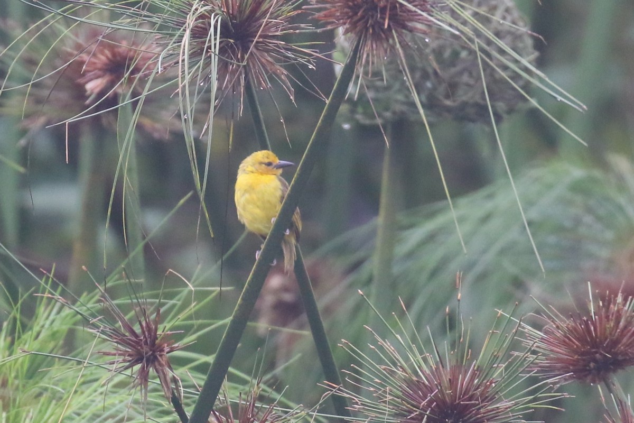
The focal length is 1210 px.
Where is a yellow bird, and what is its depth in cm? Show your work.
Position in the image: (265, 199)
Edge pixels: (251, 155), (289, 271)
Size in pixels = sqrt((289 - 251)**2 + (271 - 155)**2) = 122 px
Actual size ~ 13.0 cm
Depth = focal length * actual size / size in pixels = 1210 * 13.0 / 122 = 128.9 cm
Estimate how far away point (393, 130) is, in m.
1.304
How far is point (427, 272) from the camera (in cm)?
163.8
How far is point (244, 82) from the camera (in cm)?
89.2
